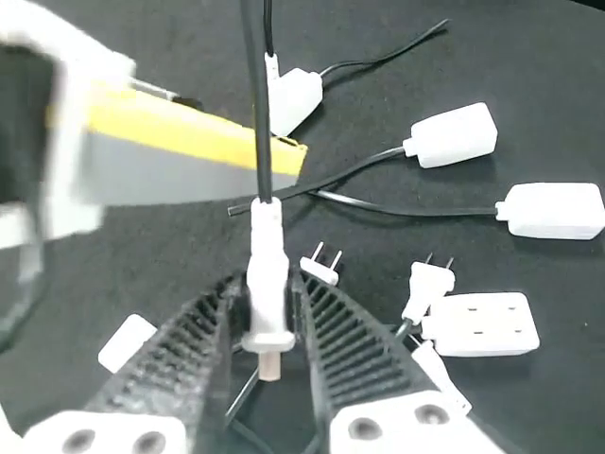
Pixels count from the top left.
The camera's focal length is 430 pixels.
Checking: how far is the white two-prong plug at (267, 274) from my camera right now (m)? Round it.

About 0.12 m

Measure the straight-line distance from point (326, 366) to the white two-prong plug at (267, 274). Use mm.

About 37 mm

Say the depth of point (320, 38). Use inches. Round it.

About 14 in

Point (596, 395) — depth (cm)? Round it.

About 22 cm

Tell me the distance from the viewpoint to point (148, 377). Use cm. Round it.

About 9 cm

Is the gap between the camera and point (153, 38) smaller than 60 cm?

Yes

